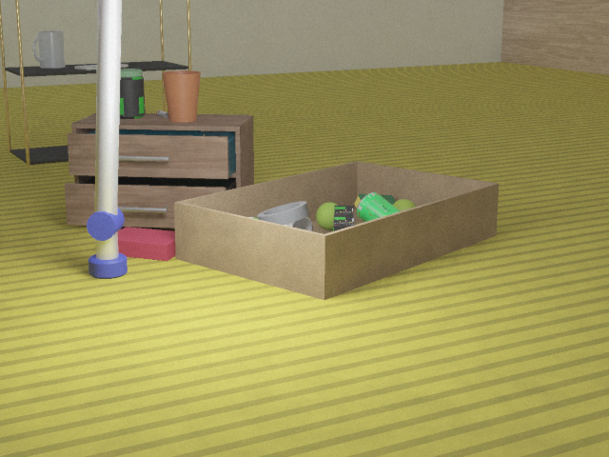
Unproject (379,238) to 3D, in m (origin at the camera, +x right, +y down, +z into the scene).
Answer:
(0.142, 0.019, 1.880)

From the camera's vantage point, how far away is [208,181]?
7.890 ft

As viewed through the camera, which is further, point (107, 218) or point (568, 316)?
point (107, 218)

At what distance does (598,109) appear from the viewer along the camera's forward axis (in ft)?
14.020

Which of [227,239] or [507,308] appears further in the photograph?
[227,239]

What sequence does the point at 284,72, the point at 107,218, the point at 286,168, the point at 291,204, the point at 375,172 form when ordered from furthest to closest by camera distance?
the point at 284,72 > the point at 286,168 > the point at 375,172 > the point at 291,204 > the point at 107,218

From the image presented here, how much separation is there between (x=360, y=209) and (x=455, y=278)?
0.310 m

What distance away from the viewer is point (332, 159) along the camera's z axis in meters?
3.120

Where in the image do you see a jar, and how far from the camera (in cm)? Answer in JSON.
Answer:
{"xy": [131, 93], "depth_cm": 237.6}

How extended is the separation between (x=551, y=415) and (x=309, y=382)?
13.42 inches

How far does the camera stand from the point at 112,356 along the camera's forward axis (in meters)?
1.523

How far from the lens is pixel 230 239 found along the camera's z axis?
191.8 cm

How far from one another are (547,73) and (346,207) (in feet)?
13.115

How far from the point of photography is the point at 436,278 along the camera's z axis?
1.912 meters

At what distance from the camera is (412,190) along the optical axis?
2340mm

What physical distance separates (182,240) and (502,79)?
3.770 m

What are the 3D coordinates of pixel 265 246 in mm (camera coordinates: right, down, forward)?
(-74, 33, 1859)

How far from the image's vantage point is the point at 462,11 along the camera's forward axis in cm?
626.5
